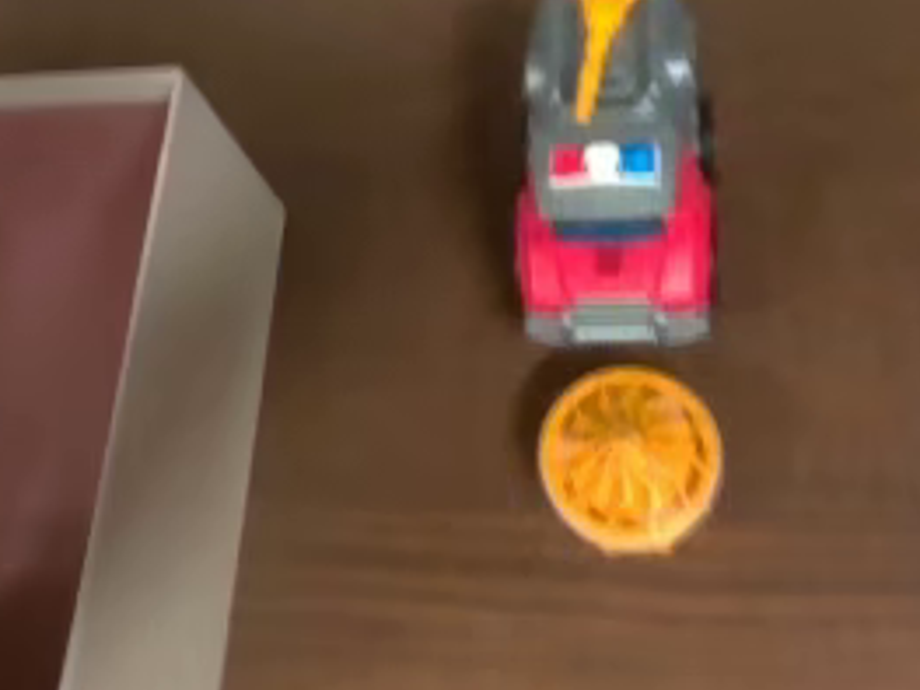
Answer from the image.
Input: If this photo were flipped left to right, which half would the yellow wheel-shaped toy appear in, right or left?
Output: left
Input: If the two vertical halves of the frame changed places, would the yellow wheel-shaped toy be found to the left of the centre line?
Output: yes
